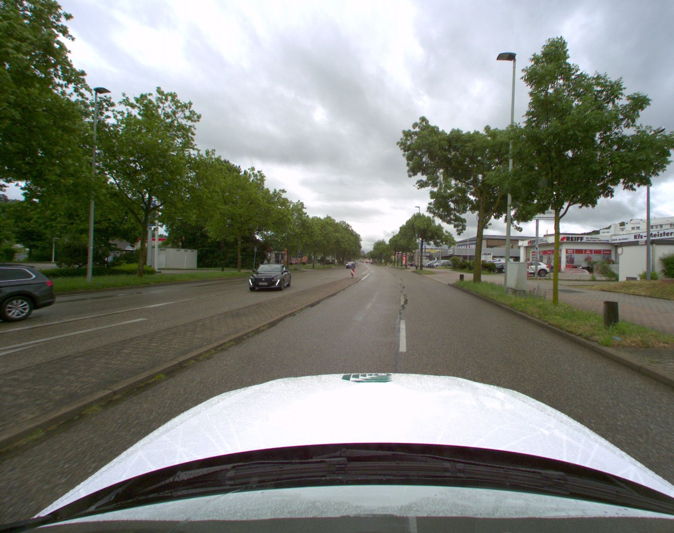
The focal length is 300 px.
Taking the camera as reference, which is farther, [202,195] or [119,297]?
[202,195]

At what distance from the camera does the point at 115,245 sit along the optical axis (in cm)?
3765

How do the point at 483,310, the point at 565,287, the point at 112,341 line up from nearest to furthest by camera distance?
the point at 112,341 < the point at 483,310 < the point at 565,287

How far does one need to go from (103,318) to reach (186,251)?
37082 millimetres

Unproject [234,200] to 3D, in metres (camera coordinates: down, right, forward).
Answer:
(-7.21, -11.24, 34.48)

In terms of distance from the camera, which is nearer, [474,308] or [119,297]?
[474,308]

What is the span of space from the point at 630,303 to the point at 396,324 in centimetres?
882

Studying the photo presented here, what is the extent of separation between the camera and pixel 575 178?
721 centimetres

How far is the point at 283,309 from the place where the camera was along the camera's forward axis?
9.24 metres

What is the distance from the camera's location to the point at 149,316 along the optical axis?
8538mm

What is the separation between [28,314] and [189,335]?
5808mm

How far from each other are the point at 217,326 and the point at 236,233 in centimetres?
3162

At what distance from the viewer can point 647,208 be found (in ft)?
45.2

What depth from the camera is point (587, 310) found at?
23.5 feet

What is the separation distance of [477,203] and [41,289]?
18.6 metres

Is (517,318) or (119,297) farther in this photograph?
(119,297)

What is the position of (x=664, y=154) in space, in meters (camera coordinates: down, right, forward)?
(-2.46, 7.34, 6.08)

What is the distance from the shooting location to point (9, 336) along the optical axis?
654cm

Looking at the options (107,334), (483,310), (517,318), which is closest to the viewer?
(107,334)

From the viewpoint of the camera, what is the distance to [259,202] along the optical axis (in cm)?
3095

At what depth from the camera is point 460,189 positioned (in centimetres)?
1837

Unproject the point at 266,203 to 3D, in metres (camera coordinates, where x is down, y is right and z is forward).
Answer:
(-6.32, -7.10, 31.49)

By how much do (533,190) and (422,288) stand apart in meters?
9.21
